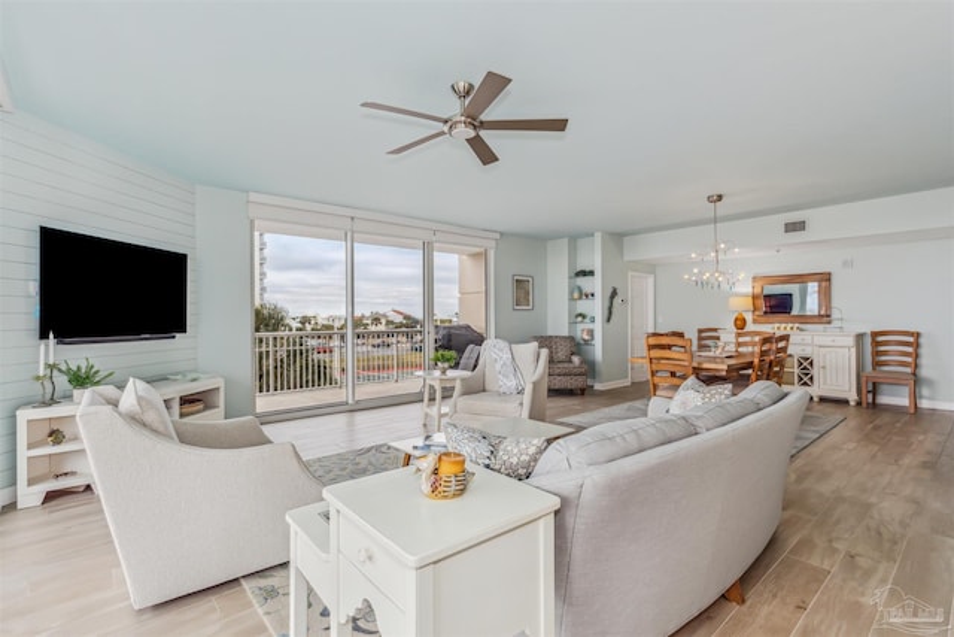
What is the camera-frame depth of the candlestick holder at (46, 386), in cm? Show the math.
Edge pixels: (46, 361), (47, 405)
True span across the line of sight: about 29.1 cm
Span in pixels = sqrt((47 - 46)^2 + (405 - 361)^2) = 44 px
Focal length: about 450 px
Depth = focal length * true span / span in pixels = 450 * 29.1 / 44 = 297.6 cm
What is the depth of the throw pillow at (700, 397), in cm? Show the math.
Edge pixels: (669, 404), (732, 385)
True span across the line of sight: about 35.3 cm
Span in pixels = sqrt((732 - 669)^2 + (404 - 385)^2) = 66 px
Depth = focal length * true span / span in pixels = 450 * 35.3 / 66 = 240.7 cm
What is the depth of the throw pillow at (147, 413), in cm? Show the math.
Edge pixels: (118, 405), (177, 438)
True span across the line of sight: about 28.6 cm
Span in pixels = sqrt((177 - 118)^2 + (438 - 405)^2) = 68 px
Depth = focal length * true span / span in pixels = 450 * 28.6 / 68 = 189.3 cm
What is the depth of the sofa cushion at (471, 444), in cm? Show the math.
Edge pixels: (443, 433), (494, 449)
True span across the line of sight: about 19.2 cm
Span in pixels = sqrt((494 - 443)^2 + (449 - 433)^2) = 53 px
Depth = focal length * true span / span in pixels = 450 * 19.2 / 53 = 163.0 cm
